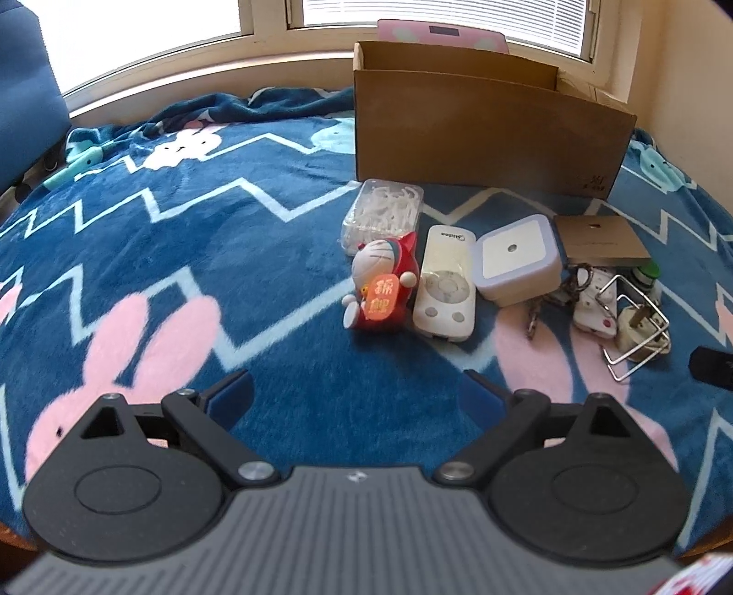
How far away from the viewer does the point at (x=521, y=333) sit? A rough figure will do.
About 22 centimeters.
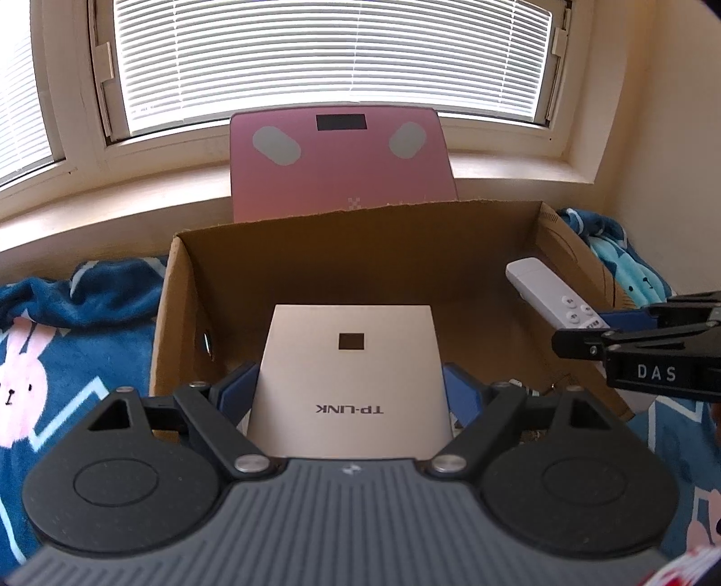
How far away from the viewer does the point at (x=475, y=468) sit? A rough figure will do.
About 6 centimeters.
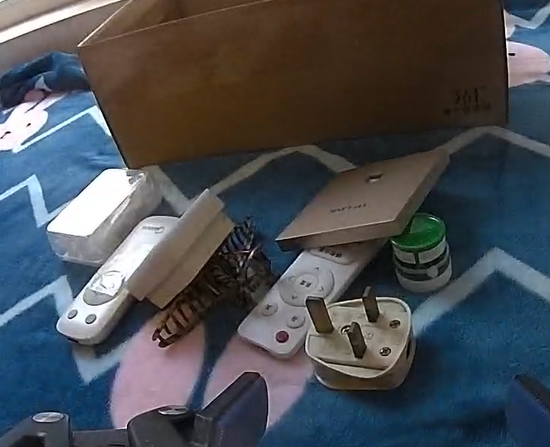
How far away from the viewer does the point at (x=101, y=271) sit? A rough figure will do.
About 38 centimeters.
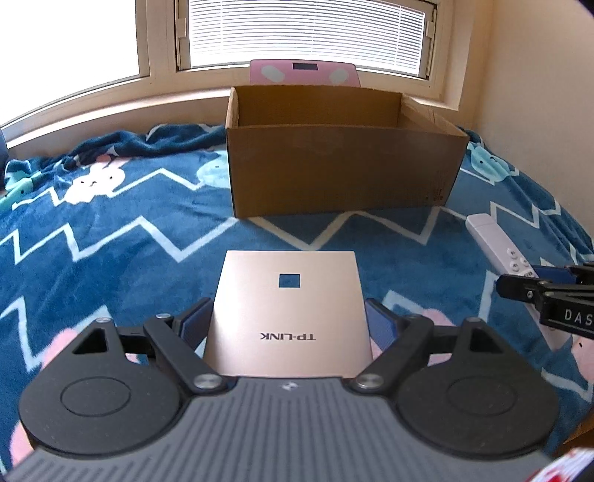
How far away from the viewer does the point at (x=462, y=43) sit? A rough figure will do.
About 53 centimeters.
